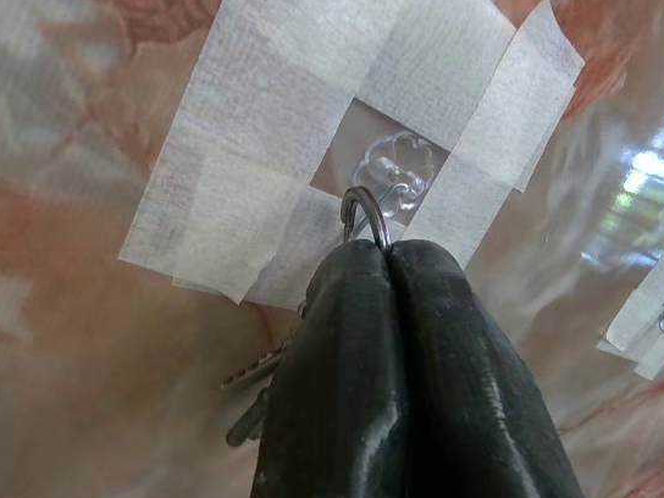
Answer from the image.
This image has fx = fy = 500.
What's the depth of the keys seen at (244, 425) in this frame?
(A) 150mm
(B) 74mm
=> A
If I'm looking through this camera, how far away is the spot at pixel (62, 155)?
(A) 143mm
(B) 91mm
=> B
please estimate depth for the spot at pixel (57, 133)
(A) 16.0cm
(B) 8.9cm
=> B
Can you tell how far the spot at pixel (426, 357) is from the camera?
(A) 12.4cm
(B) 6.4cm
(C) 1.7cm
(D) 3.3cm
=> B
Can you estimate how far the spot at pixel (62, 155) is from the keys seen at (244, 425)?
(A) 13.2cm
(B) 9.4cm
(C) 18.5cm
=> B
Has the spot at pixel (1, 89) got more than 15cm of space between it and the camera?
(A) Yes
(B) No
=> B
